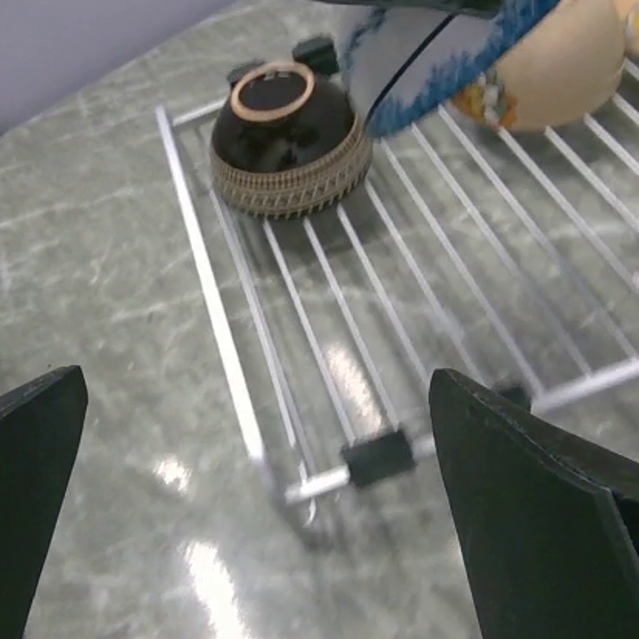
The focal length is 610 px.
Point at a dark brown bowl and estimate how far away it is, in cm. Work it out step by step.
Location: (291, 149)
Edges: (247, 73), (316, 210)
Span in the image = sqrt((316 - 247)^2 + (210 - 73)^2) = 153 px
Actual span ≈ 10.1 cm
Distance from the camera = focal length * actual span / span in the image = 610 * 10.1 / 153 = 40.3 cm
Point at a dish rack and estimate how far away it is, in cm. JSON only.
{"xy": [567, 263], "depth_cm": 37.7}
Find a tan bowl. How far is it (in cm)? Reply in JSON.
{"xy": [563, 70], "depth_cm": 35.9}
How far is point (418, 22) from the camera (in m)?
0.186
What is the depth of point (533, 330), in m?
0.360
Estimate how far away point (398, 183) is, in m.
0.450
